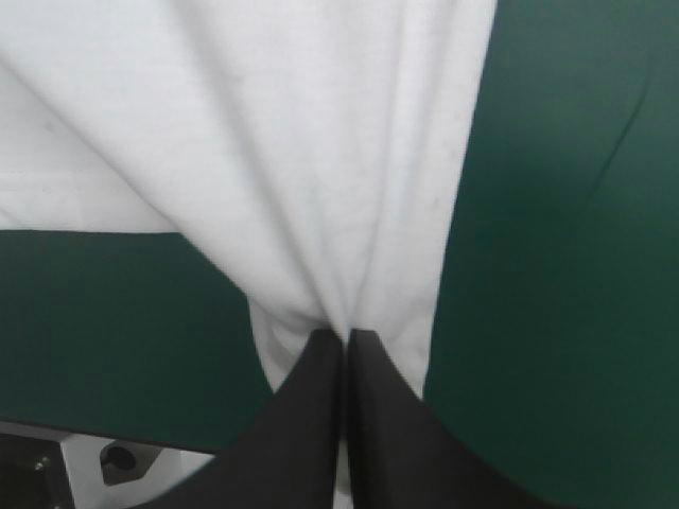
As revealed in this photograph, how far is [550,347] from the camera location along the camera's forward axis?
0.17 metres

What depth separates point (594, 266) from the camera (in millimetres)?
155

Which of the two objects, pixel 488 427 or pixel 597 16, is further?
pixel 488 427

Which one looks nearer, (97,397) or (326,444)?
(326,444)

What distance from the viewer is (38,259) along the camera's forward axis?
183 mm

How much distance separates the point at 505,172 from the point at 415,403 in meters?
0.09

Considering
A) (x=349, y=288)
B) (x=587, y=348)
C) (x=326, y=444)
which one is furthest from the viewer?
(x=587, y=348)

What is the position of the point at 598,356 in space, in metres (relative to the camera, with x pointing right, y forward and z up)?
(0.081, 0.165, -0.040)

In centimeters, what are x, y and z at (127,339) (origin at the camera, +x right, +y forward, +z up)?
(-7.5, 18.7, -3.9)

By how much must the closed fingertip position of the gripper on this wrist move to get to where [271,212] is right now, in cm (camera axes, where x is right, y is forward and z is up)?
(-1.8, 1.0, 3.7)

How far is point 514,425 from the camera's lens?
0.18 m

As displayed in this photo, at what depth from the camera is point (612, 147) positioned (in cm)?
14.2

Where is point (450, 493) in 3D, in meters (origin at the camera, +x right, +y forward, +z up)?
(0.013, 0.062, -0.031)

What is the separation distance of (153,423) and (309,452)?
0.15 metres

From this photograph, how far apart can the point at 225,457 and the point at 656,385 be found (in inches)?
5.86

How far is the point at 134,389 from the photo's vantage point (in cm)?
19.3

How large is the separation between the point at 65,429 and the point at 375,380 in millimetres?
169

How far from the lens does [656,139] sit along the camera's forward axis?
0.14 meters

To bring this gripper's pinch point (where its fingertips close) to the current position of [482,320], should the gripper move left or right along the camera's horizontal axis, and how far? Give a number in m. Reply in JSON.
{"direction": "right", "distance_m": 0.044}

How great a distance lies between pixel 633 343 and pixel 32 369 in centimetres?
20.9

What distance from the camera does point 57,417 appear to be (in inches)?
8.03

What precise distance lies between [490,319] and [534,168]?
1.95 inches

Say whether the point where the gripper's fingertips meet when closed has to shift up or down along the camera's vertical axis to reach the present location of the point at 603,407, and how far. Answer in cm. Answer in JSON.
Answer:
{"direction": "down", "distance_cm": 2.5}

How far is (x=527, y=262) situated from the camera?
0.16m

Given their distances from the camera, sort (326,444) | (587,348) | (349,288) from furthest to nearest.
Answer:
(587,348)
(349,288)
(326,444)

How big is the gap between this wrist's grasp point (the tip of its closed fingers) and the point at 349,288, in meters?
0.02

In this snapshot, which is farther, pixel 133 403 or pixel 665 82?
pixel 133 403
